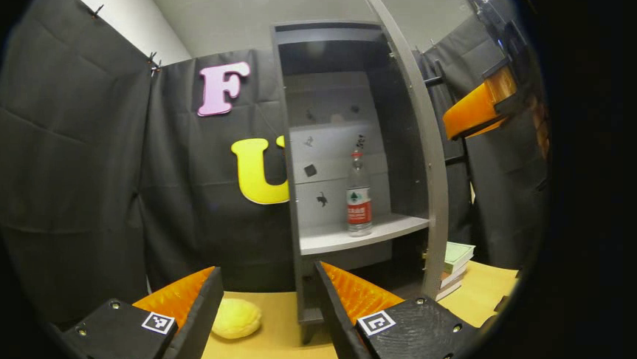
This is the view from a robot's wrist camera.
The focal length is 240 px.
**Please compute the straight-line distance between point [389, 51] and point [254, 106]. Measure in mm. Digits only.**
713

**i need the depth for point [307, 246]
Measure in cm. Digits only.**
51.9

